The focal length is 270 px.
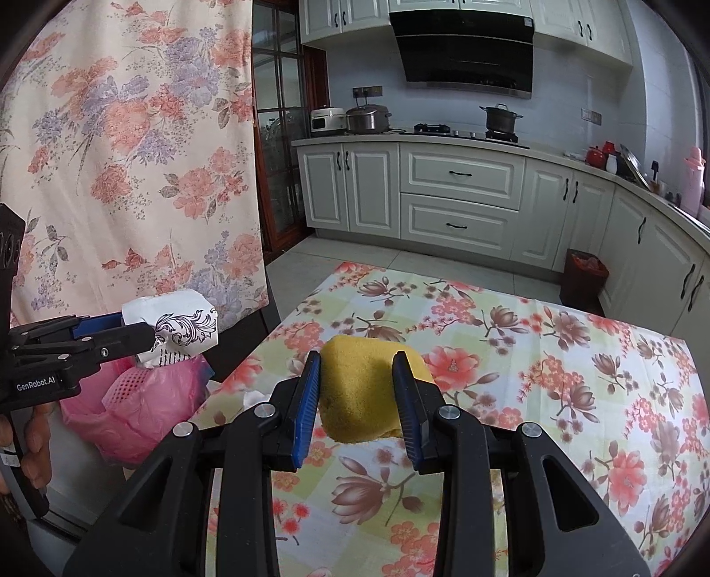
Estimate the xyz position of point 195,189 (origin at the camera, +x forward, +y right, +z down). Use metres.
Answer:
(0.493, -0.351, -0.228)

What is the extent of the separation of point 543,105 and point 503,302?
6.105 feet

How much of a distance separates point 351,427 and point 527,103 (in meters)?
2.145

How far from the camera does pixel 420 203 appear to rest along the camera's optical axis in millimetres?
1597

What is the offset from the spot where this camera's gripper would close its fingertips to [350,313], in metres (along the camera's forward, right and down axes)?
(0.292, -0.010, -0.006)

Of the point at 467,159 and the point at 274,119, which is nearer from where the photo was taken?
the point at 467,159

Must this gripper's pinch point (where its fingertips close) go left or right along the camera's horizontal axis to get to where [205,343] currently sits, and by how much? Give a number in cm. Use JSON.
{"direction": "left", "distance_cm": 10.6}

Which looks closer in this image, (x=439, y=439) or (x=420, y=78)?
(x=439, y=439)

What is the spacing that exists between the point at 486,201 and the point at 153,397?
1.651 meters

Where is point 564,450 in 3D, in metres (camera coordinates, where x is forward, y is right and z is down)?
(0.196, 0.227, 0.171)

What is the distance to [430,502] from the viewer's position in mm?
189

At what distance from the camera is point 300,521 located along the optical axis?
182 millimetres

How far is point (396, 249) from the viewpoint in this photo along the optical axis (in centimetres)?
188.3

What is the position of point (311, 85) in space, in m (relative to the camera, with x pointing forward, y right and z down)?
(1.808, -0.381, -1.757)

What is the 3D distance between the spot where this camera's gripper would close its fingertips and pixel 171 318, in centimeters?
12.7

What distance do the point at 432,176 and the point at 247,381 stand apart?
59.59 inches

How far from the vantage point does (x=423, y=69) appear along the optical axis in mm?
1387

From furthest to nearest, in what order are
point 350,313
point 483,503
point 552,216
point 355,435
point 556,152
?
point 556,152 > point 552,216 > point 350,313 > point 355,435 > point 483,503

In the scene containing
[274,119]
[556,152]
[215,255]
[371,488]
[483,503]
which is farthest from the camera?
[274,119]

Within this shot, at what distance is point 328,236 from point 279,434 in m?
2.097

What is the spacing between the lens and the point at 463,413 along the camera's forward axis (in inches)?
3.00

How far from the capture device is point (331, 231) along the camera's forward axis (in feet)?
6.752

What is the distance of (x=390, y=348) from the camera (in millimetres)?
131

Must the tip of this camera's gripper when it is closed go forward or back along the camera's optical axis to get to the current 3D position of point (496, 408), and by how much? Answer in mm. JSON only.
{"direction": "forward", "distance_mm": 132}

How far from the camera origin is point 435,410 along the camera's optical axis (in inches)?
3.16

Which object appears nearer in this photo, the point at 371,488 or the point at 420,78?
the point at 371,488

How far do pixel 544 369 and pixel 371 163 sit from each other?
1.600 metres
